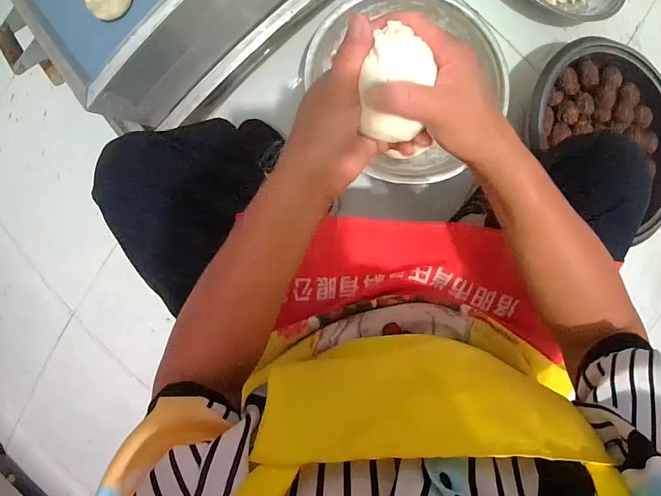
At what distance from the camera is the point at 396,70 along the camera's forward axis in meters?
0.23

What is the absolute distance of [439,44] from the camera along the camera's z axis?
0.770 feet

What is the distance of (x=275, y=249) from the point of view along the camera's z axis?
0.29 metres

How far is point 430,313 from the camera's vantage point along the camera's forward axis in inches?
15.65

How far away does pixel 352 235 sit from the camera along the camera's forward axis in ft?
1.67

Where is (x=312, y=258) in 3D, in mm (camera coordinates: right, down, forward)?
(-22, 13, 488)

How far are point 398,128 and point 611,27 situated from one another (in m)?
0.95

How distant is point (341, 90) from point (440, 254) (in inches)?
12.16

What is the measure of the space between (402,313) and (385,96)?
24.1cm

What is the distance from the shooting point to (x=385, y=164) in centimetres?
79.8

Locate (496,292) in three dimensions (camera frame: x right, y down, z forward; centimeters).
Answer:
(20.5, 5.8, 47.3)

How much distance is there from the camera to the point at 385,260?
1.637 feet

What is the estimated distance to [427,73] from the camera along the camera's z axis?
239mm

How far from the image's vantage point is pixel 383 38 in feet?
0.74

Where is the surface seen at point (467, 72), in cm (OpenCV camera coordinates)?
(8.8, -11.2, 23.4)
